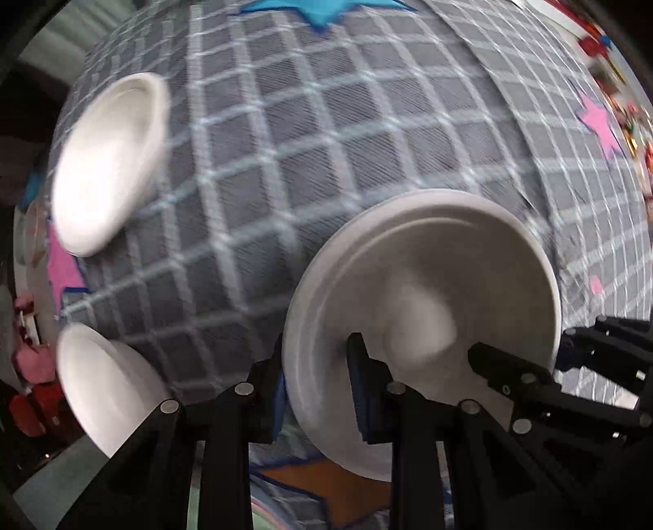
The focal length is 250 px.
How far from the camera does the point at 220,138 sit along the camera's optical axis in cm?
15.9

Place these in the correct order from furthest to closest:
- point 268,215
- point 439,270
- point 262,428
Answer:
point 268,215
point 439,270
point 262,428

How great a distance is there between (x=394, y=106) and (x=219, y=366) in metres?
0.234

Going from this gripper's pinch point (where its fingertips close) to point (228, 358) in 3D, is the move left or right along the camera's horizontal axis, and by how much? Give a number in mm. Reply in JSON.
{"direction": "left", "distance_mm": 70}

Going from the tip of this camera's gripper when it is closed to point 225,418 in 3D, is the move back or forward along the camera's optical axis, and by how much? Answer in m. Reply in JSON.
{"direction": "back", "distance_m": 0.072}

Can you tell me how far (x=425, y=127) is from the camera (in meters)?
0.149

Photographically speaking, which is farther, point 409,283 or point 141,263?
point 141,263

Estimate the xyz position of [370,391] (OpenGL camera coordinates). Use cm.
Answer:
(1.5, -3.9, -7.5)

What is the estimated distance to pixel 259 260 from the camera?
165 millimetres

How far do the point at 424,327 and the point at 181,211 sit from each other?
0.184 meters

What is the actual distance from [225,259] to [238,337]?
5.6 centimetres

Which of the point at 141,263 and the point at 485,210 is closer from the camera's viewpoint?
the point at 485,210

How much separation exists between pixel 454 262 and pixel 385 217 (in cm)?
5.0

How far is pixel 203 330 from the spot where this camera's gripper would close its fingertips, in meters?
0.099

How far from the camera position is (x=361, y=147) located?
15.4 centimetres

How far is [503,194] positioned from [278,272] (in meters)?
0.177

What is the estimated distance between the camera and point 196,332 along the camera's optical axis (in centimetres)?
17.1

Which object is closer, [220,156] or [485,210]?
[485,210]

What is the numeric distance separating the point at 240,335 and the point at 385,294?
0.106 metres

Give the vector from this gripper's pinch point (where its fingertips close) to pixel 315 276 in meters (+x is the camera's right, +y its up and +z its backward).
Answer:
(-0.003, 0.034, 0.037)

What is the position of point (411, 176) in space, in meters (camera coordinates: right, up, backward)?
(0.059, 0.066, -0.154)

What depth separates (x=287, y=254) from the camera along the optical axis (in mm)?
163

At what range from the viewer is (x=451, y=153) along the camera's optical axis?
0.149m

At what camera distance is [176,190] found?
164 millimetres

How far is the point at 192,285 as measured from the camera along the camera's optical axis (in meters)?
0.169

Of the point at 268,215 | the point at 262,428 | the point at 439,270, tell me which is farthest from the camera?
the point at 268,215

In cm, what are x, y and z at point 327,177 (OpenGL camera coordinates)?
(0.3, 6.3, -15.7)
